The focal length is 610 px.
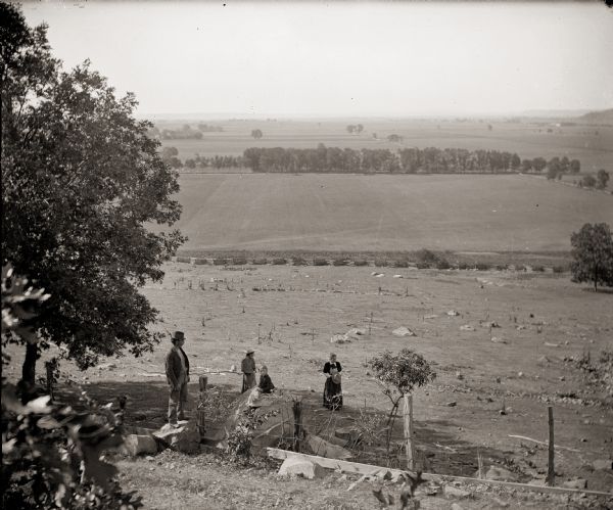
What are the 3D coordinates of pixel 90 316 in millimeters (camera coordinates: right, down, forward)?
(-4849, 1375, 13641)

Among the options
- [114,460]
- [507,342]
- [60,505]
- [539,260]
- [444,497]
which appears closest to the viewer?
[60,505]

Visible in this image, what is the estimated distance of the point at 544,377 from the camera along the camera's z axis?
968 inches

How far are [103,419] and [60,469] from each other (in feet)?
3.90

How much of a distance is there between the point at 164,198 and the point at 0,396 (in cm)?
1387

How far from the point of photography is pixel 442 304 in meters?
40.2

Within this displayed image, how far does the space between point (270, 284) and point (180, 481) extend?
33.7 meters

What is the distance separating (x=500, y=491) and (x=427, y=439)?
568 cm

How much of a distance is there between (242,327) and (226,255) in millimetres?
30208

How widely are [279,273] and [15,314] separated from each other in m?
45.9

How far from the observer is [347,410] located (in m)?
17.7

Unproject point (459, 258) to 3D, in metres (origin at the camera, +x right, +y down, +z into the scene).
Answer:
(15.83, 0.32, 63.00)

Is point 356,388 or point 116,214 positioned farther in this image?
point 356,388

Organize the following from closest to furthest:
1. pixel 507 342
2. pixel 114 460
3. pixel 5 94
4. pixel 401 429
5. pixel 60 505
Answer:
1. pixel 60 505
2. pixel 114 460
3. pixel 5 94
4. pixel 401 429
5. pixel 507 342

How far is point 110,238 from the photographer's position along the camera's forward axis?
1391cm

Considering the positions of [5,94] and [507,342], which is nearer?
[5,94]

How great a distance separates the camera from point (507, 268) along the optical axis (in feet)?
189

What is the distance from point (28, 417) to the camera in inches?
137

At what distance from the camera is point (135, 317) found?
48.3 feet

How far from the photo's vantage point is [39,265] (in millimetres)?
12688

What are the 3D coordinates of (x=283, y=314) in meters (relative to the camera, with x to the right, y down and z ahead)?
(-1.27, 3.28, 33.66)

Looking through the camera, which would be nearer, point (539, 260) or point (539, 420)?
point (539, 420)

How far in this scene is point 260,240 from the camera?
7106 cm
